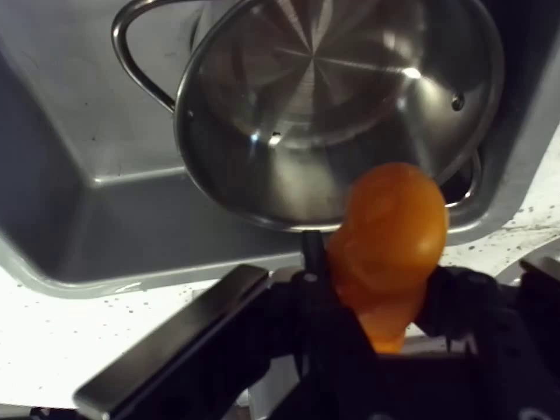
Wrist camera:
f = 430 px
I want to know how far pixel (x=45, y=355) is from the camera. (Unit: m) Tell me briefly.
Seen from the camera, pixel (x=45, y=355) lies at a depth of 0.300 m.

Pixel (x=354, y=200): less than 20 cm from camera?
Yes

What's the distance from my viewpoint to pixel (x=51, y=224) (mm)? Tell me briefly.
Pixel (x=51, y=224) is at a depth of 215 mm.

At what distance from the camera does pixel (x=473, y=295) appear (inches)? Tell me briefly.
In this image, the depth of pixel (x=473, y=295) is roughly 4.5 in.

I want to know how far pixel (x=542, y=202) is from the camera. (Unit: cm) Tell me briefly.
The camera is separated from pixel (x=542, y=202) by 21.4 cm.

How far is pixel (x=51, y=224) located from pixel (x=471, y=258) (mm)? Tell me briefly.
The direct distance between pixel (x=51, y=224) and pixel (x=471, y=258) works out to 230 mm.

